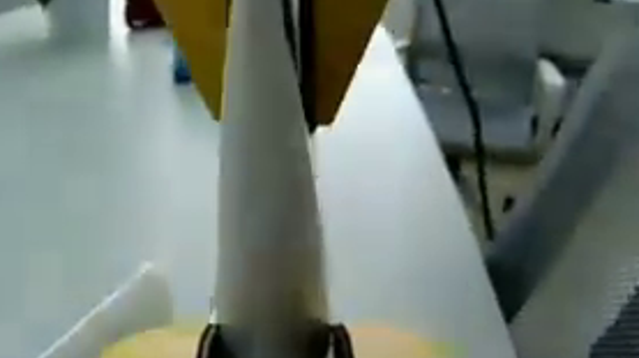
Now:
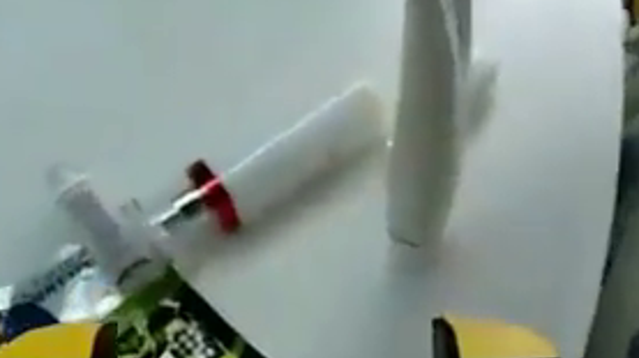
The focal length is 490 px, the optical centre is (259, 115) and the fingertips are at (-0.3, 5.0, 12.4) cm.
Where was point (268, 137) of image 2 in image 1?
out of view
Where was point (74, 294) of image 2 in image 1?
out of view
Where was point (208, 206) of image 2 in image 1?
out of view
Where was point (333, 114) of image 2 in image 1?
[115, 308]
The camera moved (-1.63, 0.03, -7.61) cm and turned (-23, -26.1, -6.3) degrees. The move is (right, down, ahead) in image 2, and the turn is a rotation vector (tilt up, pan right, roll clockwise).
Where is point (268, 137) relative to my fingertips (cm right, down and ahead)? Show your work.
In image 1: out of view, so can't triangulate
Depth by eye ≈ 33.9 cm
Right of the camera = (x - centre x) × depth / focal length = (268 - 259) × 33.9 / 490 = 0.6 cm
Down from the camera = (y - centre y) × depth / focal length = (137 - 115) × 33.9 / 490 = 1.5 cm
Offset = (right, down, depth) - fingertips = (0.6, 1.5, 33.9) - (-0.3, 5.0, 12.4) = (0.9, -3.5, 21.5) cm
Between the fingers? no
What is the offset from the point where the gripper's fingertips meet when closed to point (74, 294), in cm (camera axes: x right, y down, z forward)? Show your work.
In image 1: out of view, so can't triangulate
Depth by eye ≈ 26.2 cm
Right of the camera ≈ -10.9 cm
Down from the camera ≈ 10.6 cm
Offset = (right, down, depth) - fingertips = (-10.9, 10.6, 26.2) - (-0.3, 5.0, 12.4) = (-10.6, 5.6, 13.8) cm
Between the fingers? no
